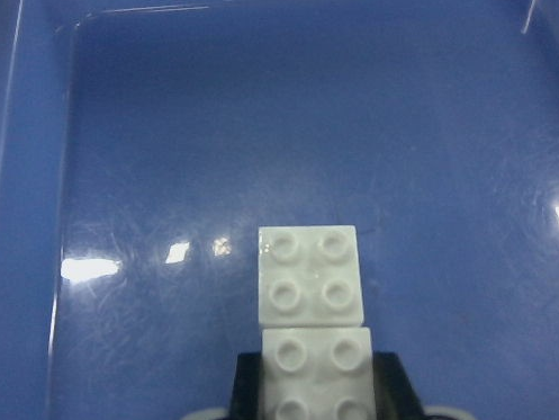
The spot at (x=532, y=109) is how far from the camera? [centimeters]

around 21.9 centimeters

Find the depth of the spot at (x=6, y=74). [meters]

around 0.185 meters

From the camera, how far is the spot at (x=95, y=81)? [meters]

around 0.222 meters

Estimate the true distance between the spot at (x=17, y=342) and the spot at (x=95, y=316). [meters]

around 0.025 meters

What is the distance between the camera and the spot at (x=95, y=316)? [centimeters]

around 17.7 centimeters

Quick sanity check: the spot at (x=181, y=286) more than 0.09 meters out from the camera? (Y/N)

Y

